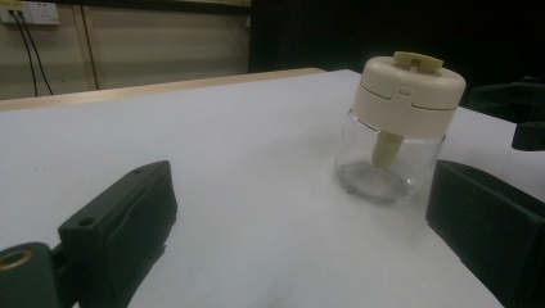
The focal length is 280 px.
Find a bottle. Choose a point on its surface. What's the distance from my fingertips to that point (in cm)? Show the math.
Where the fingertips would meet: at (296, 172), depth ≈ 11.4 cm
Bottle: at (409, 93), depth ≈ 21.1 cm
Forward = object depth - fingertip depth = 21.1 - 11.4 = 9.7 cm
Right of the fingertips ≈ 9.4 cm
Down from the fingertips ≈ -5.4 cm
Distance = √(forward² + right² + down²) = √(9.7² + 9.4² + (-5.4)²) = 14.5 cm
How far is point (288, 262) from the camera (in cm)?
18.4
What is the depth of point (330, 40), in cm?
104.8
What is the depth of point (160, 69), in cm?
154.6
